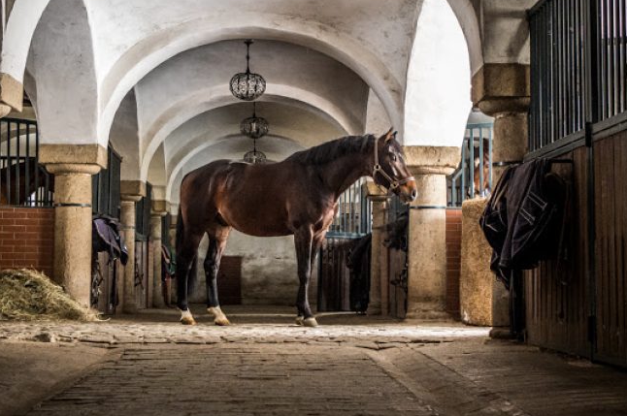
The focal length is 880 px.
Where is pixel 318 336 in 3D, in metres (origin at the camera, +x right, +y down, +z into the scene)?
(0.05, 1.26, 8.62)

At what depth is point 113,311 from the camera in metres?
15.2

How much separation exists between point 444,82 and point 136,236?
9.14 metres

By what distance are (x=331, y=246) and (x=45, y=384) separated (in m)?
13.8

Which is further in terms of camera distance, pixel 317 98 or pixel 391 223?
pixel 317 98

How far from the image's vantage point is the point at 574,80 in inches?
255

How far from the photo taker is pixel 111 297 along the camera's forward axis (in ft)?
50.8

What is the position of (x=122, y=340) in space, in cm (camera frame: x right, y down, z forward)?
(-174, 121, 799)

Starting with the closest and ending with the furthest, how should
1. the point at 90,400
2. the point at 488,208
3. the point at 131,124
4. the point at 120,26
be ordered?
the point at 90,400 → the point at 488,208 → the point at 120,26 → the point at 131,124

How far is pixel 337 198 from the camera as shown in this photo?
10.6 metres

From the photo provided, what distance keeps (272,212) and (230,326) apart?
1.52 m

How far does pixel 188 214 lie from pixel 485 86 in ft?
16.0

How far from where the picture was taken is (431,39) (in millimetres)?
12214

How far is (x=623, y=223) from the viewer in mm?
5401

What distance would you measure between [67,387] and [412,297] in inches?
278

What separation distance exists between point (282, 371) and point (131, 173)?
39.6ft

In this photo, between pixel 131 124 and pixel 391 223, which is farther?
pixel 131 124

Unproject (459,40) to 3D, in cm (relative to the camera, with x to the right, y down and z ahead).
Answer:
(199, -228, 1193)

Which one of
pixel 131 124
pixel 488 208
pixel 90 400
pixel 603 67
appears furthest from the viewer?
pixel 131 124

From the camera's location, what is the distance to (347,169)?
10.3 meters

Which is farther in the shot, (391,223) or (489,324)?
(391,223)

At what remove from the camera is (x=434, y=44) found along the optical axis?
40.3 ft

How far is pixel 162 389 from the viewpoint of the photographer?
529 cm
